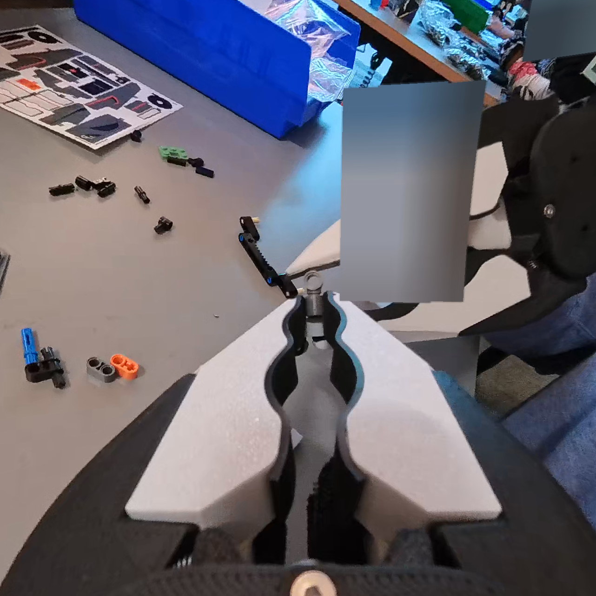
Which one is deeper in the image, point (528, 391) or point (170, 166)?

point (528, 391)

For the log: distance between point (22, 259) and point (268, 212) in metres?

0.197 metres

Depth to point (268, 212), please. Use metres.

0.367 metres

What is the depth value of point (22, 259) in metres?

0.240 metres

I need to know which is nearer the camera, point (37, 11) or point (128, 429).

point (128, 429)

